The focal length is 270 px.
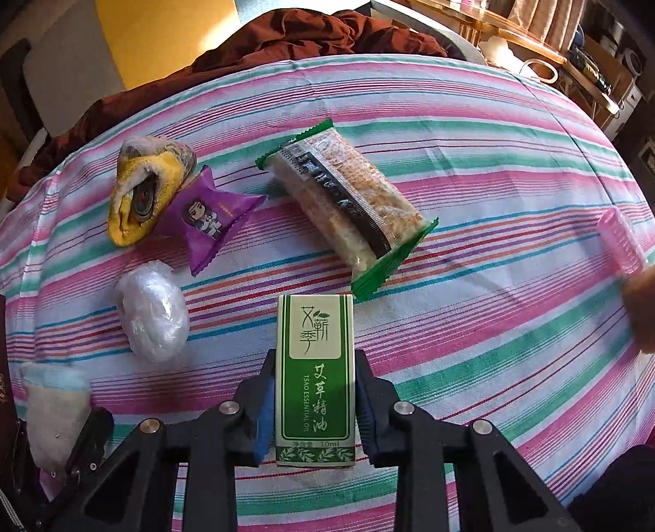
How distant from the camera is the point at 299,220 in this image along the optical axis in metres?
0.16

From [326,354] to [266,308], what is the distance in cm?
5.2

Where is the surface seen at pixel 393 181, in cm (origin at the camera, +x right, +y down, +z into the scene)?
(4.4, -5.6, 16.7)

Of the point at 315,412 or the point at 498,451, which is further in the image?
the point at 315,412

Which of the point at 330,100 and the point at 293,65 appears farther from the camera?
the point at 293,65

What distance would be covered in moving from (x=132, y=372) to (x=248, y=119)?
0.688 feet

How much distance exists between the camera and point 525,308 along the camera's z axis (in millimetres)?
130

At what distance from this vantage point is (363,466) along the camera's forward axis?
10.1cm

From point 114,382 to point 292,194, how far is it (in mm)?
163

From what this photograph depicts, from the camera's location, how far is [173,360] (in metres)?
0.12

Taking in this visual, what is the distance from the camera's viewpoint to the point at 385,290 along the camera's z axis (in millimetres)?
137

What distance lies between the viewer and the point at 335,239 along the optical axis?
0.14 metres

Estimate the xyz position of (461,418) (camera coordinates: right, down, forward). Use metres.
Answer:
(0.070, 0.077, 0.108)

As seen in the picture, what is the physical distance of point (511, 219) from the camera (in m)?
0.15

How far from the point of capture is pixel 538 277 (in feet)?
0.45

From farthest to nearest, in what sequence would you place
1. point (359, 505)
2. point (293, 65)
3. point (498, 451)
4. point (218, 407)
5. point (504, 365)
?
point (293, 65) → point (504, 365) → point (359, 505) → point (218, 407) → point (498, 451)

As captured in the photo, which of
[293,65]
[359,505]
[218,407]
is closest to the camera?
[218,407]

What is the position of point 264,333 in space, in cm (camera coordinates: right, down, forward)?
(-3.2, 3.4, 13.0)

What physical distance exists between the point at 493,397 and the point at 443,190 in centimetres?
13.2

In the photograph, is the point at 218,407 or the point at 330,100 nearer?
the point at 218,407

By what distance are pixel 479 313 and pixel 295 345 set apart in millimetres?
103

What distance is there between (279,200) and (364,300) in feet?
0.27

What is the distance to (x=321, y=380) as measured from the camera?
0.09 meters
